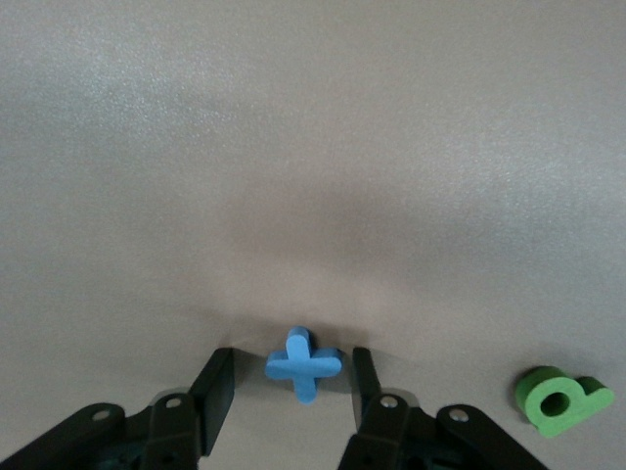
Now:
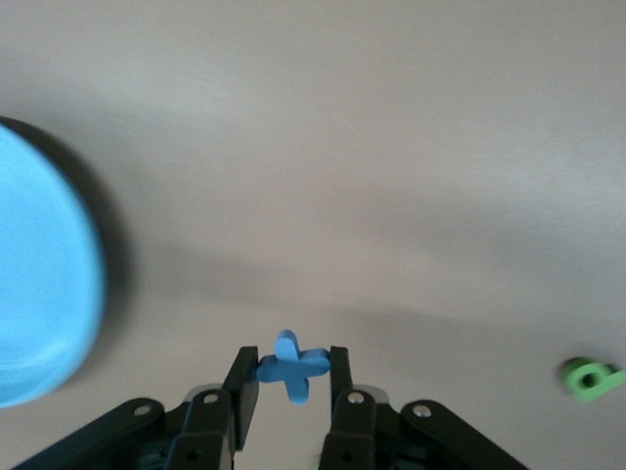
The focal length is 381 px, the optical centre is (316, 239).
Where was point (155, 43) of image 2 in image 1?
out of view
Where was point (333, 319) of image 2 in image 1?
[153, 308]
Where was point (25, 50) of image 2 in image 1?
out of view
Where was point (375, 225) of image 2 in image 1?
[211, 149]
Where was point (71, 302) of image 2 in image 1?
out of view
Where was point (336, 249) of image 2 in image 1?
[150, 189]
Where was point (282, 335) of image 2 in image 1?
moved
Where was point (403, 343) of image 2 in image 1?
[269, 347]
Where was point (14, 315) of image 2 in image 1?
out of view
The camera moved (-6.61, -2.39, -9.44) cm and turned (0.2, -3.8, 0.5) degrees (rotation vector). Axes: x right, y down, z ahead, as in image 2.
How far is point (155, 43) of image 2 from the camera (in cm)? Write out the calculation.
In image 1: out of view, so can't triangulate
Estimated depth ≈ 22.4 cm
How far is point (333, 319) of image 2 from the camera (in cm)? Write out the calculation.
In image 1: (153, 308)
Lens distortion: small
Without the rotation = (153, 308) rotated by (-0.2, 3.8, -0.5) degrees = (183, 309)
Parallax in x = 183 − 333 = -150 px
Pixels from centre = 183 − 316 = -133 px
Depth = (focal length × move right − pixels from centre × move ahead) ÷ parallax = (381 × (-6.61) − (-133) × (-9.44)) ÷ (-150) = (-2518.41 − 1255.52) ÷ (-150) = -3773.93 ÷ (-150) = 25.2 cm
